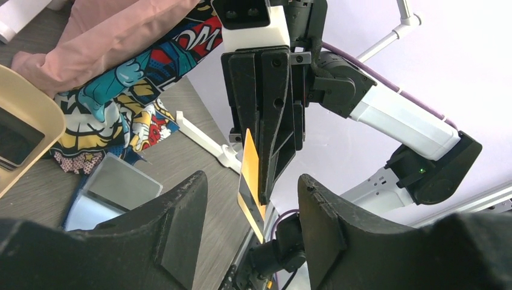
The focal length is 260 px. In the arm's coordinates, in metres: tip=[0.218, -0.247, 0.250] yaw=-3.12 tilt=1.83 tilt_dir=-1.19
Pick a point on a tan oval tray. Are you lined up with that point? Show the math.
Tan oval tray: pixel (25, 102)
Spot straight below the gripper: below the image
Gap right in the image ≈ -0.155 m
Gap up in the image ≈ 0.155 m
Image right, in the arm's axes = (cos(yaw), sin(yaw)) = (cos(-3.12), sin(-3.12)) = (-1.000, -0.022)
Image up, in the arm's axes = (-sin(yaw), cos(yaw)) = (0.022, -1.000)
Move = gap right × image right + gap up × image up = -0.155 × (-1.000, -0.022) + 0.155 × (0.022, -1.000) = (0.158, -0.152) m
Goal = tip + move = (0.218, -0.247) + (0.158, -0.152) = (0.376, -0.399) m
Length of the move = √(0.158² + (-0.152)²) = 0.219 m
Lined up (within 0.02 m)? 0.219 ≥ 0.02, so no
